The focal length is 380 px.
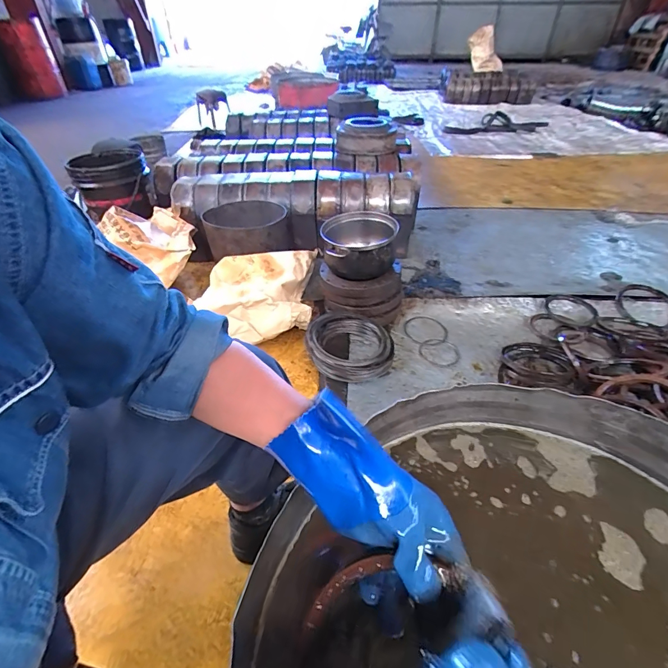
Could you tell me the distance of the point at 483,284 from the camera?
1.360 metres

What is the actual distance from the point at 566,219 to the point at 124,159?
81.86 inches

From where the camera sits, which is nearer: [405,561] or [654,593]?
[405,561]

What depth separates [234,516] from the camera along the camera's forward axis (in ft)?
2.110

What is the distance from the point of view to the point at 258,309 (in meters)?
1.020

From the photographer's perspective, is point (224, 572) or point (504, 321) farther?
point (504, 321)

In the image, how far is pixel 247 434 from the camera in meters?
0.358

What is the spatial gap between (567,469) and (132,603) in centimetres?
72.2

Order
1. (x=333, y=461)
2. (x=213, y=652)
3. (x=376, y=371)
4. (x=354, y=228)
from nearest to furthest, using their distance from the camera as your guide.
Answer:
(x=333, y=461), (x=213, y=652), (x=376, y=371), (x=354, y=228)

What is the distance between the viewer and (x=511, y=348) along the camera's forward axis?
1.045 meters

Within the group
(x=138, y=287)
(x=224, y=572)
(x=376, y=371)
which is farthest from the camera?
(x=376, y=371)

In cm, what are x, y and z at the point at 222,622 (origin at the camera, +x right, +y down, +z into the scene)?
(-18.2, 47.1, 61.6)

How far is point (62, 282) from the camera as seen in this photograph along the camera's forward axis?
0.763 feet

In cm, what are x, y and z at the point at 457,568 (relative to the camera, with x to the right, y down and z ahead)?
(10.8, 20.4, 32.9)

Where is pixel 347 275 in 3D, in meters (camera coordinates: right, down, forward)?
(0.038, -0.163, 1.051)

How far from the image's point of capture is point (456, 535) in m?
0.345

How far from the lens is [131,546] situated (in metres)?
0.710

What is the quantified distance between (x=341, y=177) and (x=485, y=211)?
34.71 inches

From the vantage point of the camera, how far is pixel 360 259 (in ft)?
3.308

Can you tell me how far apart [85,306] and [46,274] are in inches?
1.16

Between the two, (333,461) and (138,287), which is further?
(333,461)

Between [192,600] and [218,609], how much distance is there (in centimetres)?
4.9

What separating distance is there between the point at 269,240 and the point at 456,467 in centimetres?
89.7
